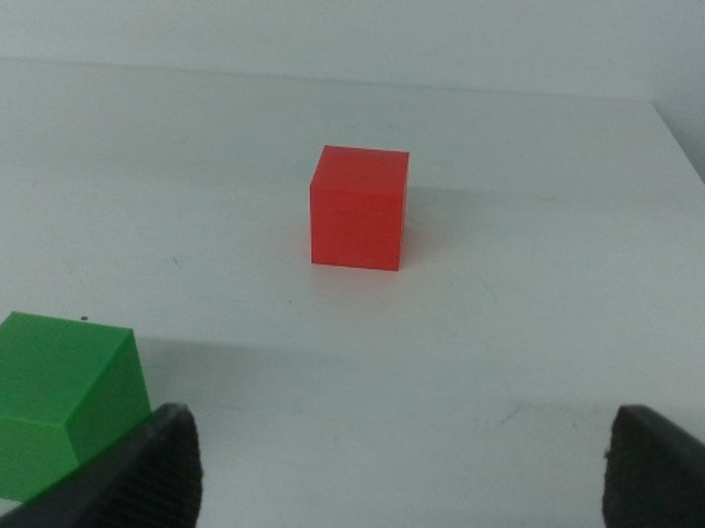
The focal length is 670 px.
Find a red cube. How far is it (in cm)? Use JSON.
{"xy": [358, 207], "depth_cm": 35.8}
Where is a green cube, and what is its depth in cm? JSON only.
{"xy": [39, 401], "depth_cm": 23.3}
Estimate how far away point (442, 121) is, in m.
0.561
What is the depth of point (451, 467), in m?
0.273
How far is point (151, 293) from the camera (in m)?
0.359
